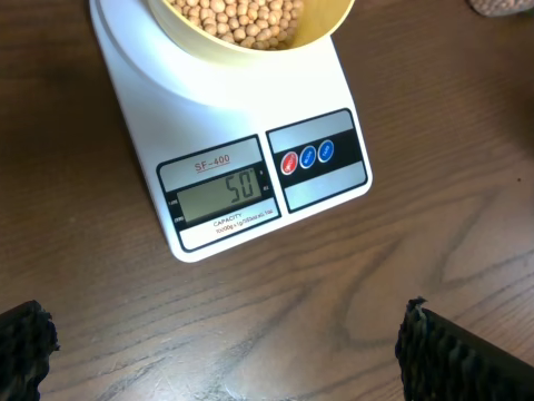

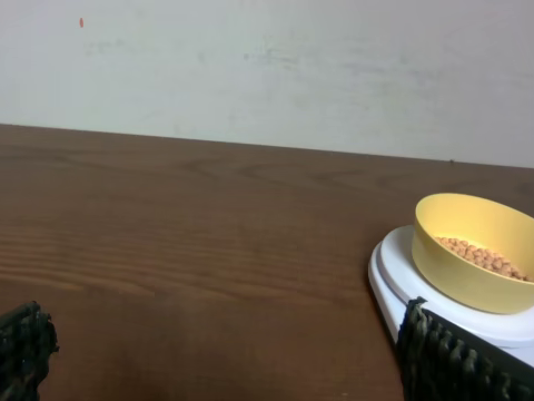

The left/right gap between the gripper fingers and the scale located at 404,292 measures 15 centimetres to the right.
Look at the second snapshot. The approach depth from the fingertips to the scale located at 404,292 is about 16 centimetres.
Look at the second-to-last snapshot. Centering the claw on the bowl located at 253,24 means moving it 1 centimetre to the right and 7 centimetres up.
